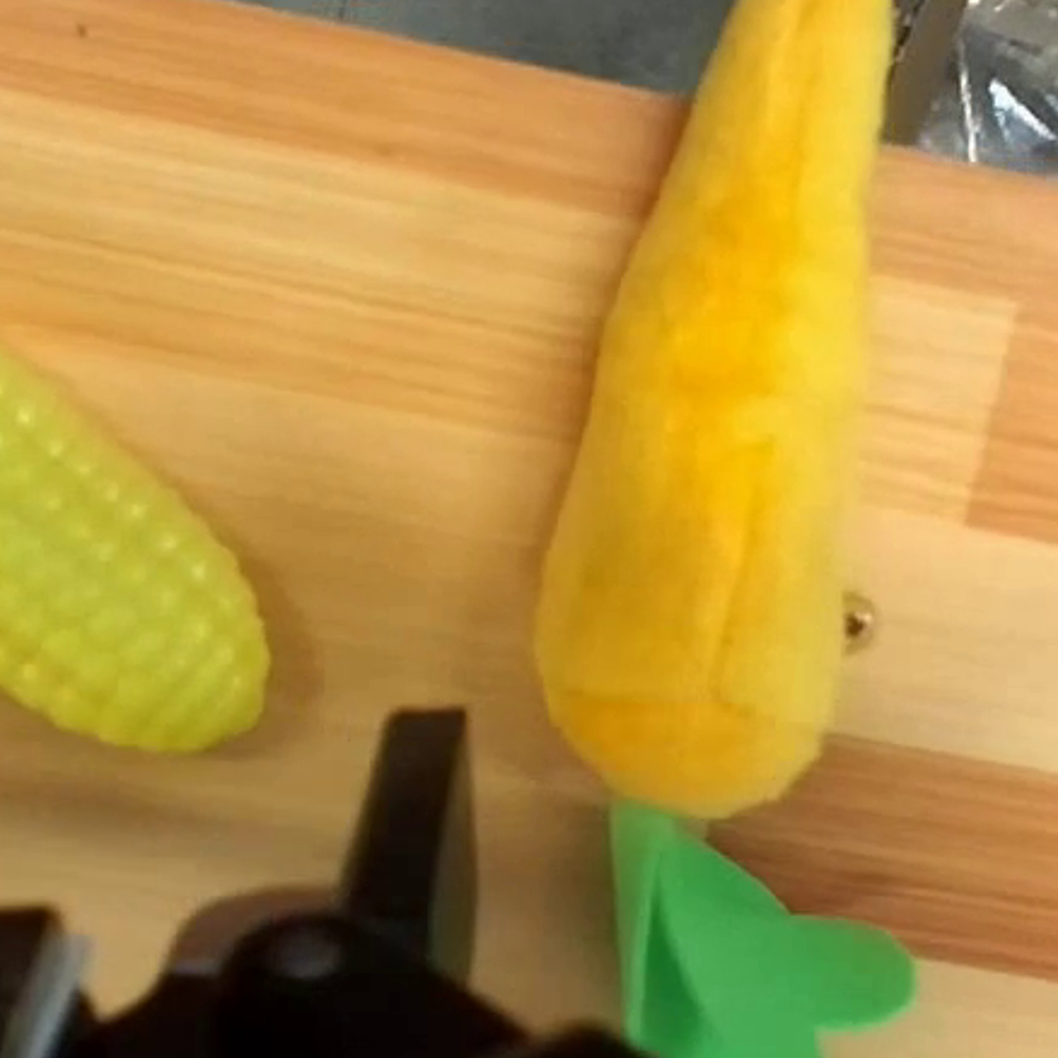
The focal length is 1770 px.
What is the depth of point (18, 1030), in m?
0.104
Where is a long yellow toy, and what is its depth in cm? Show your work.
Position in the image: (687, 636)
Edge pixels: (603, 344), (863, 365)
Size in pixels = √((863 − 603)² + (365 − 344)²) = 261 px
Actual size ≈ 3.0 cm
Depth = focal length × actual size ÷ size in pixels = 1770 × 3.0 ÷ 261 = 20.3 cm
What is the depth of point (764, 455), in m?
0.197
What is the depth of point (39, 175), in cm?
21.9
